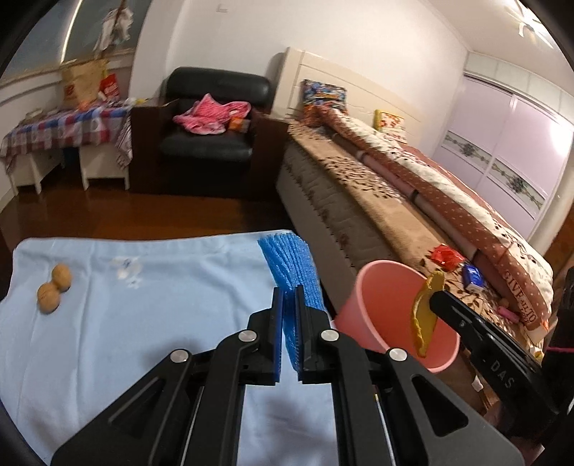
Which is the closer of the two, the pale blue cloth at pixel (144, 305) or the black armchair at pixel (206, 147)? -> the pale blue cloth
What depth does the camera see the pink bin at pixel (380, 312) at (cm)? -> 42.0 centimetres
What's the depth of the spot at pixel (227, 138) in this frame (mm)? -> 1165 millimetres
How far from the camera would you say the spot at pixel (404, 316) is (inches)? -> 15.4 inches
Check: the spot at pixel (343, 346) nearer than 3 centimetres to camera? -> no
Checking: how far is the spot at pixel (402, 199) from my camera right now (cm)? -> 72.9 centimetres
